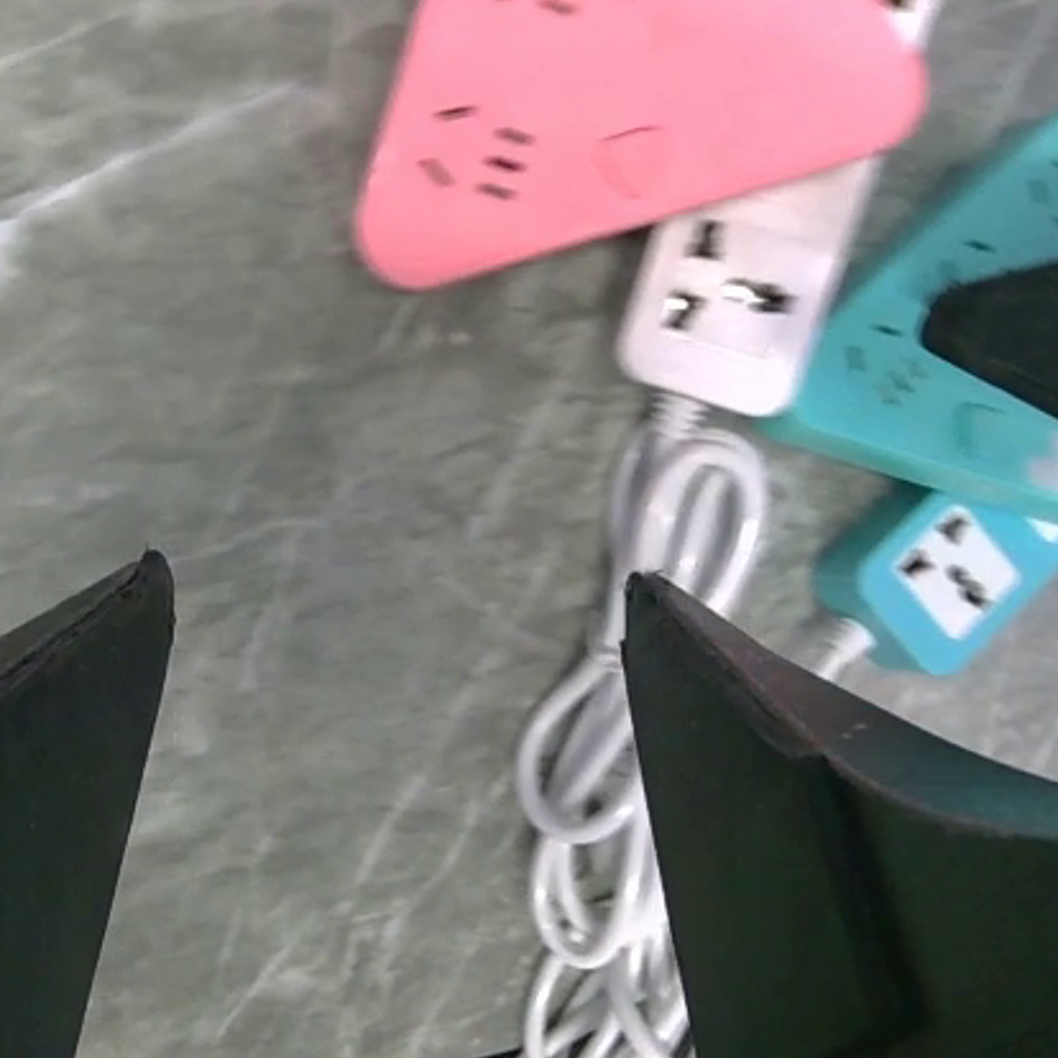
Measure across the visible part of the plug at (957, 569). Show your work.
Physical size ≈ 5.8 cm
Opposite edges: (884, 496), (1009, 620)
Size in the image = √((1009 - 884)² + (620 - 496)²) = 176 px
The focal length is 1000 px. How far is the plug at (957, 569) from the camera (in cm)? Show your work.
Distance = focal length × physical size / size in the image = 1000 × 5.8 / 176 = 33.0 cm
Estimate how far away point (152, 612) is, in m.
0.140
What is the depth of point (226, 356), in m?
0.255
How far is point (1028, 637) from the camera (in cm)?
42.2
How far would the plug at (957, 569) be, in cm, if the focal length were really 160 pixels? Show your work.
Distance = focal length × physical size / size in the image = 160 × 5.8 / 176 = 5.3 cm
